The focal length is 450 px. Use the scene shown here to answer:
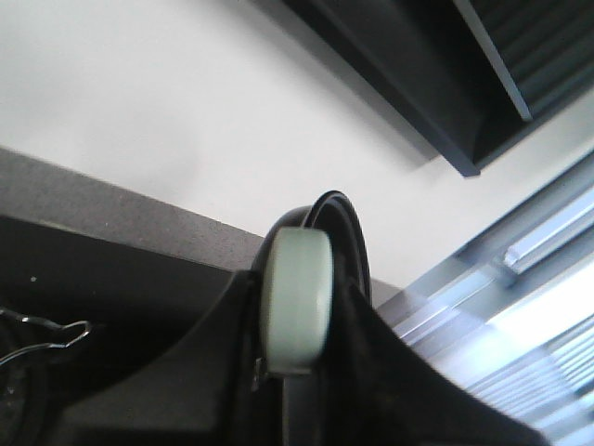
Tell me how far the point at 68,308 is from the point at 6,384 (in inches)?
4.40

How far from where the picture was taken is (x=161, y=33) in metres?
0.449

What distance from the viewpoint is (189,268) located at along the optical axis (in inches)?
22.37

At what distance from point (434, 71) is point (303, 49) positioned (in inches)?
7.15

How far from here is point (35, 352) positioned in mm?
303

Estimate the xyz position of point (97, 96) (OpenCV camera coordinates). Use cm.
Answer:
(-20.7, -11.0, 47.4)

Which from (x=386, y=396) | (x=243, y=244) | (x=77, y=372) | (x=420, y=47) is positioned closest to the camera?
(x=386, y=396)

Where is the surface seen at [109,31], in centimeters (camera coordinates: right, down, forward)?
(-17.6, -16.0, 42.8)

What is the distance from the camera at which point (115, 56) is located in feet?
1.473

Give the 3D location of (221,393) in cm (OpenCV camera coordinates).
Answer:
(-1.1, 2.7, 6.5)

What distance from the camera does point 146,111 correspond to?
1.667 ft

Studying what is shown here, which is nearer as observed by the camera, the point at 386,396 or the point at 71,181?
the point at 386,396

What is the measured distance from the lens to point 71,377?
356 mm

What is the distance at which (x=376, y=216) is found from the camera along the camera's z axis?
86.9 centimetres

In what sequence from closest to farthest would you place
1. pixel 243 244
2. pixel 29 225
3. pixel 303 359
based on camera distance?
pixel 303 359
pixel 29 225
pixel 243 244

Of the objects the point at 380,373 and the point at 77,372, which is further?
the point at 77,372

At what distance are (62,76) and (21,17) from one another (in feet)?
0.212

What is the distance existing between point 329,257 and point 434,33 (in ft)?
1.692

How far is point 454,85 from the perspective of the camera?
2.050ft

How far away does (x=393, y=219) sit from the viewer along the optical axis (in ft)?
2.960

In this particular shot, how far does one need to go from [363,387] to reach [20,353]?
29.4 centimetres

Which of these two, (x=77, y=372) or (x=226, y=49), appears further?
(x=226, y=49)

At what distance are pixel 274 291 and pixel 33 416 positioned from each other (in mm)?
299
